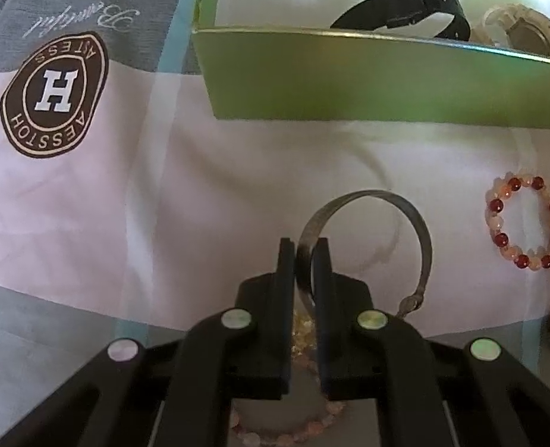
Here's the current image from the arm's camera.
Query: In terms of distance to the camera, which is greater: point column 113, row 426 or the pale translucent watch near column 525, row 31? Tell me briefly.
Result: The pale translucent watch near column 525, row 31, I'd say.
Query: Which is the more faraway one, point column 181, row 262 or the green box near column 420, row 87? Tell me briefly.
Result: Point column 181, row 262 is farther.
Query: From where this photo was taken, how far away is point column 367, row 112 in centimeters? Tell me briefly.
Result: About 17.0 centimeters.
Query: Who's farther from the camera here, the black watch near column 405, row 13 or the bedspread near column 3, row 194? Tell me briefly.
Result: That's the bedspread.
